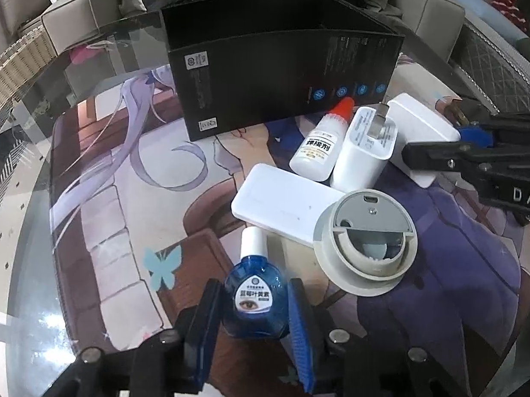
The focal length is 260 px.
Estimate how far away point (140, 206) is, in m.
0.15
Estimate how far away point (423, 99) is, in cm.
21.5
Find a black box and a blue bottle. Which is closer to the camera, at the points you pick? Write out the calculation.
Black box: pixel (250, 59), depth ≈ 13.7 cm
Blue bottle: pixel (255, 311), depth ≈ 10.9 cm
Depths: 10.9 < 13.7
Closer: blue bottle
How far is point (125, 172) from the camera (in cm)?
16.7
